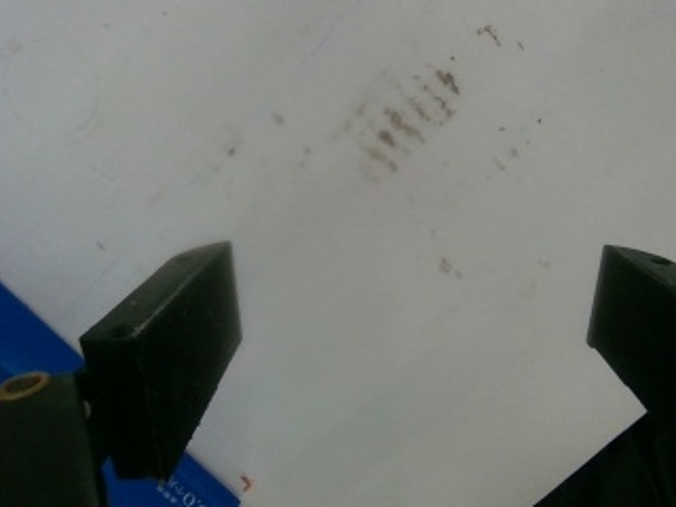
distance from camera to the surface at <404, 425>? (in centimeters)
The camera is 28.4 cm from the surface at <404, 425>.
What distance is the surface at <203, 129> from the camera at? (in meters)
It's about 0.258 m away.
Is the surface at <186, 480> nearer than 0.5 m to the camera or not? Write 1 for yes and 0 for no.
1
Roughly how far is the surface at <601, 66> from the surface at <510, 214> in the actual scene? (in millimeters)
That's roughly 94 mm.
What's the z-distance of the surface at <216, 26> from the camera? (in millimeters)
Looks like 248 mm.
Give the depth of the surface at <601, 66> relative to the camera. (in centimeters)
24.3 cm.
